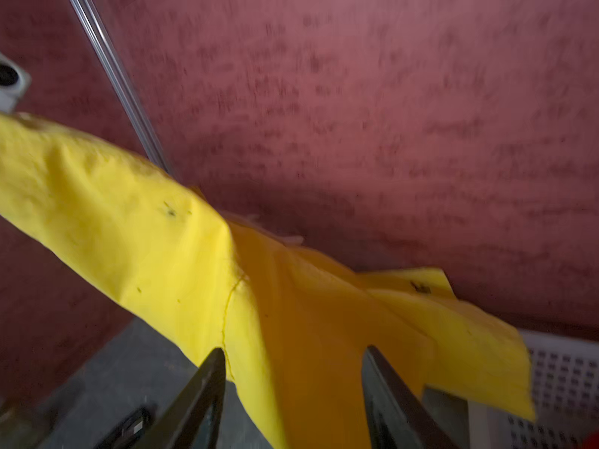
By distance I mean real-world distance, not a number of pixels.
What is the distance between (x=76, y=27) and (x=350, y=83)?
676 millimetres

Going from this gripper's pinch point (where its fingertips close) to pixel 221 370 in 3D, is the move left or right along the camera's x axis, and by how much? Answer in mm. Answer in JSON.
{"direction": "left", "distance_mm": 23}

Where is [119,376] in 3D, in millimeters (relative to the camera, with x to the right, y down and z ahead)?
(-397, 314, 546)

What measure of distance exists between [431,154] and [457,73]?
3.90 inches

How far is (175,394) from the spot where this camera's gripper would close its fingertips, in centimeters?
52.1

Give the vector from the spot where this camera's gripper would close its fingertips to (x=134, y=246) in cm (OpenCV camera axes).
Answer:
(-11.6, -3.4, 8.4)

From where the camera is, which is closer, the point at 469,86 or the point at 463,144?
the point at 469,86

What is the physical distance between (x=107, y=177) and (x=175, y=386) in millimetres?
475

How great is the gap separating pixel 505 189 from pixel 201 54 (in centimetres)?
55.3

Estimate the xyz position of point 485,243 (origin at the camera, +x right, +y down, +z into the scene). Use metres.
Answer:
(0.290, 0.028, 0.406)

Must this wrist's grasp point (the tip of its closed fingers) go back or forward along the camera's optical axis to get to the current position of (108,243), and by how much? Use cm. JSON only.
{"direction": "forward", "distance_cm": 8.6}

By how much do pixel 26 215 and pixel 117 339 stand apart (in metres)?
0.605

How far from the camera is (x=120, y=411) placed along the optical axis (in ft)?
1.581

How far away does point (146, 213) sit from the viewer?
17.4cm

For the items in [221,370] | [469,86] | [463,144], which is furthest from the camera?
[463,144]

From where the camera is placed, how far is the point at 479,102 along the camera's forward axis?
31.6 centimetres

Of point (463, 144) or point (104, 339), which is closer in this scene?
point (463, 144)

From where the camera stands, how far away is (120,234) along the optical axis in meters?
0.181

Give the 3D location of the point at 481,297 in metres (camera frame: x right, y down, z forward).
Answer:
(0.322, 0.120, 0.461)

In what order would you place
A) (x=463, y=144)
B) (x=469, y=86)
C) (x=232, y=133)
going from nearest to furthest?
(x=469, y=86), (x=463, y=144), (x=232, y=133)

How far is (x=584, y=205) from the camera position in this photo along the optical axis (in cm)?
32.3

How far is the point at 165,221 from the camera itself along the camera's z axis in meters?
0.171

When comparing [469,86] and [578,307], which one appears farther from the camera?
[578,307]

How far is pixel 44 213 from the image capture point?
0.177 meters

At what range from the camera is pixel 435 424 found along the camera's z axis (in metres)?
0.063

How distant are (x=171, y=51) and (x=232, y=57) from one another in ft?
0.557

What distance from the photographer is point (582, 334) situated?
407mm
